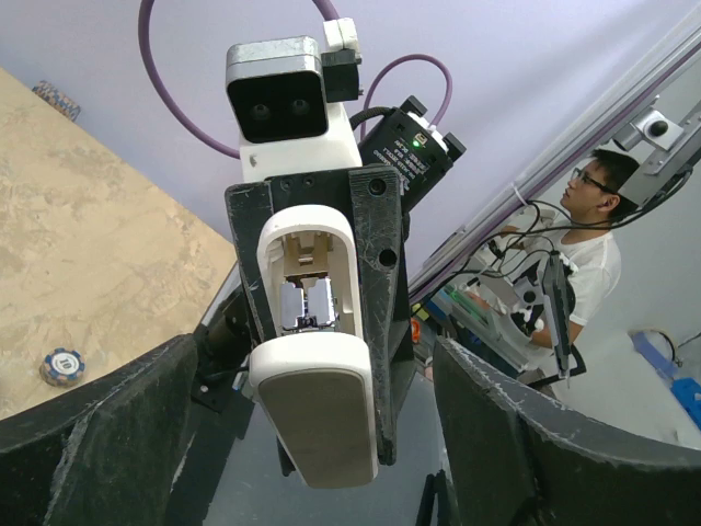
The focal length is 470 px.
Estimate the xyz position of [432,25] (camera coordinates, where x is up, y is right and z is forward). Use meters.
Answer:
(0.373, 0.127, 0.742)

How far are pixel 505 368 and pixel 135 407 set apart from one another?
163.7 centimetres

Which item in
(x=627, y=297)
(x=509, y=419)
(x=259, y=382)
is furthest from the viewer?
(x=627, y=297)

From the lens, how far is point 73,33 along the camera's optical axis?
29.87 inches

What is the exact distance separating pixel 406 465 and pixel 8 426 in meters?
0.801

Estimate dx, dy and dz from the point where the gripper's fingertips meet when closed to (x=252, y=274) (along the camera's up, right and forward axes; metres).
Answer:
(0.021, -0.031, 0.054)

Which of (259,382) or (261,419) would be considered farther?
(261,419)

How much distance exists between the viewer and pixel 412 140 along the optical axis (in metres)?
0.299

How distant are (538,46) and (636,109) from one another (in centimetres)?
17.9

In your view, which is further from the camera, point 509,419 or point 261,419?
point 261,419

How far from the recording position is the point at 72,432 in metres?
0.076

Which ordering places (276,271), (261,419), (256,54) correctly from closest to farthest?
(276,271), (256,54), (261,419)

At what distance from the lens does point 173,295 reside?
2.285 ft

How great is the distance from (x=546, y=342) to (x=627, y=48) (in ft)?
3.122

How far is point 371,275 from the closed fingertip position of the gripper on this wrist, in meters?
0.057

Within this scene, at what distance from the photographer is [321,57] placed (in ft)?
0.698

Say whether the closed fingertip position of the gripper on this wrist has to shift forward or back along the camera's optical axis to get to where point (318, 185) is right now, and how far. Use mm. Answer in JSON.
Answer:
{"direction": "forward", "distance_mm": 70}

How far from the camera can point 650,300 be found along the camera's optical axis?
2.741 m

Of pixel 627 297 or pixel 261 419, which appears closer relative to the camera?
pixel 261 419

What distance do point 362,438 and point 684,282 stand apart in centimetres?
315.1

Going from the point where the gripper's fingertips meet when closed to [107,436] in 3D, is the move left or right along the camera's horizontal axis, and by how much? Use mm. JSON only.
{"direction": "left", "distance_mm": 34}

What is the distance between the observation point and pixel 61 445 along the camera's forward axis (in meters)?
0.072

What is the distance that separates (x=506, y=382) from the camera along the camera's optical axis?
4.03 inches

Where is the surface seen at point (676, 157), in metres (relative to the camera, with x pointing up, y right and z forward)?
(0.148, 0.458, 0.668)

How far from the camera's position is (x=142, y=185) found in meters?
0.822

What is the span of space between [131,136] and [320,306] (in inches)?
33.26

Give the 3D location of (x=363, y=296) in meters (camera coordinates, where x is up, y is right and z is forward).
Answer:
(-0.014, 0.005, 0.193)
